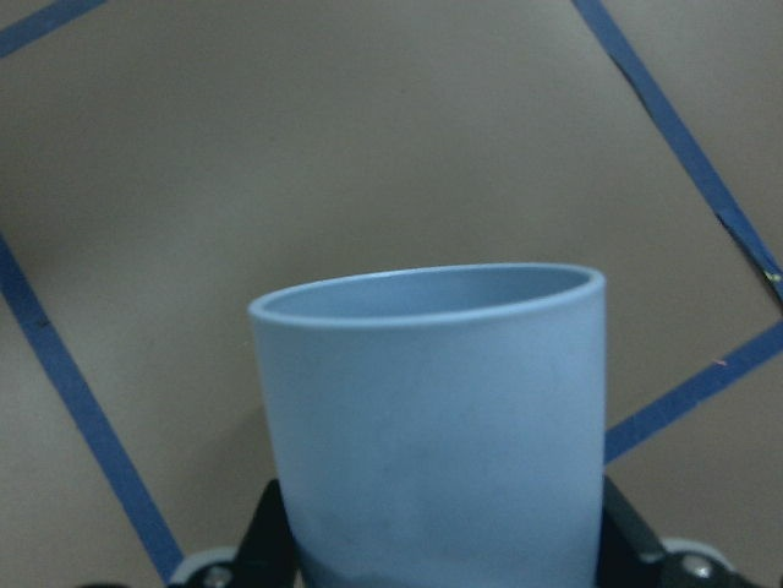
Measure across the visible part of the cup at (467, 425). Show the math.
Actual span: about 7.5 cm
Opposite edges: (269, 425), (603, 425)
Span in pixels = 603 - 269 = 334 px
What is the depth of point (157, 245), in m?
0.197
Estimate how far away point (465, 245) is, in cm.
20.9
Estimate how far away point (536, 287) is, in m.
0.179
